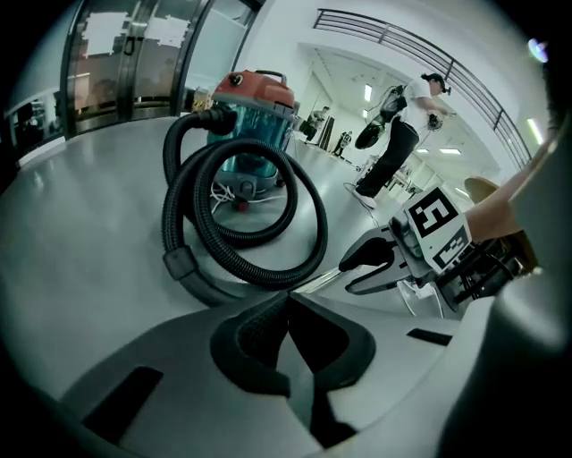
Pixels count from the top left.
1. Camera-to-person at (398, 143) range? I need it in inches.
31.5 inches or so.
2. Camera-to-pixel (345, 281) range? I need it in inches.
15.6 inches or so.
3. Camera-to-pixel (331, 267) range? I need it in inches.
16.6 inches or so.
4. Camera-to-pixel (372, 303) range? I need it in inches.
14.1 inches or so.
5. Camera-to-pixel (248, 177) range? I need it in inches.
16.6 inches or so.
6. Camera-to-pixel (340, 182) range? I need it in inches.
53.7 inches or so.
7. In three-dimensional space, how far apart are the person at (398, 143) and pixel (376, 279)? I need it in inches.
It comes to 49.0 inches.
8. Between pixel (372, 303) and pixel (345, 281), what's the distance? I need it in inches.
They're about 4.8 inches apart.
